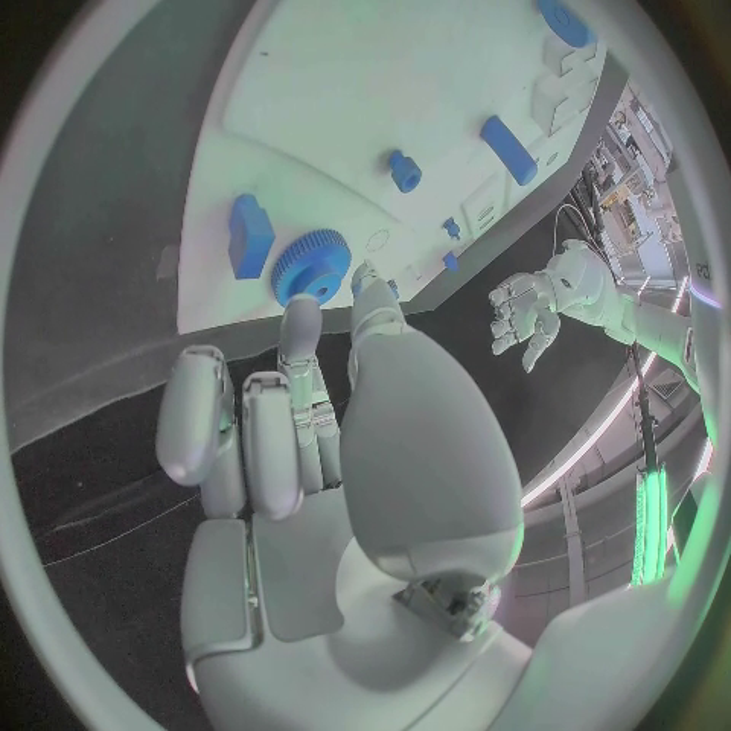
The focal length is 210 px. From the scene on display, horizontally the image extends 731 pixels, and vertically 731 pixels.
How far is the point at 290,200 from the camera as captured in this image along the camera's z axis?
8.8cm

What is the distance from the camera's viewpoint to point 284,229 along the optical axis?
3.97 inches

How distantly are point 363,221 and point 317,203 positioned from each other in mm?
45

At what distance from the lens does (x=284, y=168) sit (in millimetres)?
71

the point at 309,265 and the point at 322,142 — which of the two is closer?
the point at 322,142

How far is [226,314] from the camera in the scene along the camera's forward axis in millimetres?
126

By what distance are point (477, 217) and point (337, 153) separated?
0.223m

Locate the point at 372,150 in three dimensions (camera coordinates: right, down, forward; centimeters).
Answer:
(0.6, -7.7, 7.3)

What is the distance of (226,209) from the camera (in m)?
0.070

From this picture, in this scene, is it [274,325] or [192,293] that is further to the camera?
[274,325]

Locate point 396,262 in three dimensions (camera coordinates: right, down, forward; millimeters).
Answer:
(43, -94, 223)

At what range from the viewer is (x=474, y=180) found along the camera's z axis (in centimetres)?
14.8

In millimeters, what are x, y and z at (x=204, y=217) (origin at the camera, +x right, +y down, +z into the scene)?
(-67, -52, 65)

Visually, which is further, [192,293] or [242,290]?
[242,290]

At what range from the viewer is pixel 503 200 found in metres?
0.203

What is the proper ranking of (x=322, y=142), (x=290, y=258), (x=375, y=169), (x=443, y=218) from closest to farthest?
(x=322, y=142), (x=375, y=169), (x=290, y=258), (x=443, y=218)

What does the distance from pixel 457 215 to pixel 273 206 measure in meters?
0.207

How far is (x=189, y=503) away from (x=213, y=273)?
63.0cm

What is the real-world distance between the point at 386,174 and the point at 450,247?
0.747ft

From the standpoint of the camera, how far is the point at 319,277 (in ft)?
0.408

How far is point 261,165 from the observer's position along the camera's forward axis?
64 millimetres

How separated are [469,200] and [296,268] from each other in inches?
7.42

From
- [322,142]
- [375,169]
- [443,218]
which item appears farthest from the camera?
[443,218]
